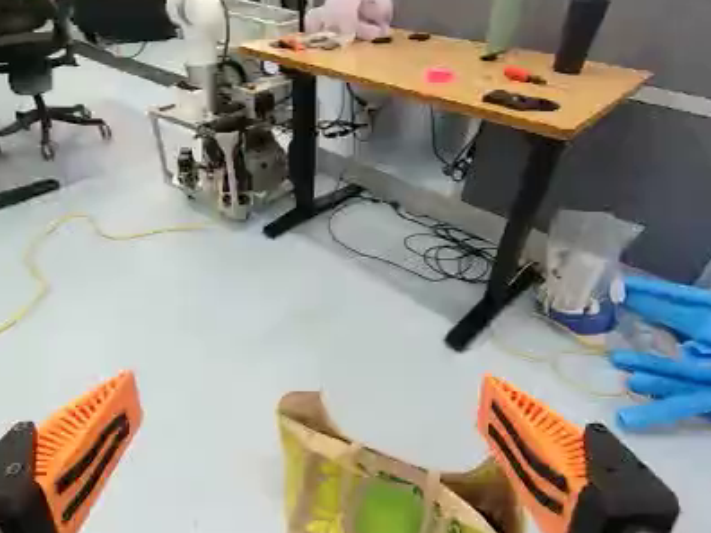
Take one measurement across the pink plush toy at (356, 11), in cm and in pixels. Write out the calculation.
Real span: about 27.2 cm
Edges: (305, 24), (392, 2)
Span in the image = sqrt((392 - 305)^2 + (24 - 2)^2) = 90 px
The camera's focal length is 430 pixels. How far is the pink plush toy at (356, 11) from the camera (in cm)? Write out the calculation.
Depth = focal length * real span / span in the image = 430 * 27.2 / 90 = 130.0 cm
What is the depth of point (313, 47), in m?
1.274
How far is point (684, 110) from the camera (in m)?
1.156
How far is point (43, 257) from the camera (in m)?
1.701
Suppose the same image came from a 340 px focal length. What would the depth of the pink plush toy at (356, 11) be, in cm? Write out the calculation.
Depth = focal length * real span / span in the image = 340 * 27.2 / 90 = 102.8 cm
